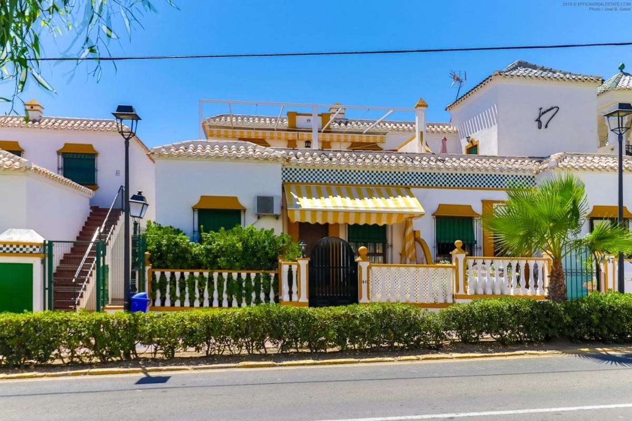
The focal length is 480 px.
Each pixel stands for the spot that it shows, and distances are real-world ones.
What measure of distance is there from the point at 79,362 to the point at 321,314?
4701 mm

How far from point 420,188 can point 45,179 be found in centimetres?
1208

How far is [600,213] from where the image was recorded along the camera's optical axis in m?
15.9

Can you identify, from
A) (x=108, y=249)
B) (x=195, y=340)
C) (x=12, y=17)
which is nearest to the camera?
(x=12, y=17)

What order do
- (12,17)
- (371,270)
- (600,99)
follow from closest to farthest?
1. (12,17)
2. (371,270)
3. (600,99)

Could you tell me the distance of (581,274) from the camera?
571 inches

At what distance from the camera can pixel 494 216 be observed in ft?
36.9

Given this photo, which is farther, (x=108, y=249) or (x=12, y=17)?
(x=108, y=249)

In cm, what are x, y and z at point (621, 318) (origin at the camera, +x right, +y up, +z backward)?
(674, -238, -1062)

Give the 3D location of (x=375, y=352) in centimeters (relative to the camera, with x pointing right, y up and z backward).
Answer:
(122, -294, -995)

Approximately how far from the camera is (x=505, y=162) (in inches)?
664

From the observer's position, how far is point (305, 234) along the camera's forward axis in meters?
16.5

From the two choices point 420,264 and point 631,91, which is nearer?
point 420,264

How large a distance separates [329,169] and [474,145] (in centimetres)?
991

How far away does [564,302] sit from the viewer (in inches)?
424

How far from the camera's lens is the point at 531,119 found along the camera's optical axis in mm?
20812

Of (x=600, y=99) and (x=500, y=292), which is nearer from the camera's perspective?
(x=500, y=292)

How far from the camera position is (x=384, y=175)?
16.3 metres

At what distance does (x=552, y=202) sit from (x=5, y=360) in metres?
11.4

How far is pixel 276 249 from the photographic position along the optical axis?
13266 millimetres

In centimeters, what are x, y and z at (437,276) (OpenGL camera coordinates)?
(335, -182, -1325)

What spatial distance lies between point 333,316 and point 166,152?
26.5 feet

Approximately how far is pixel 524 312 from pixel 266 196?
815 cm
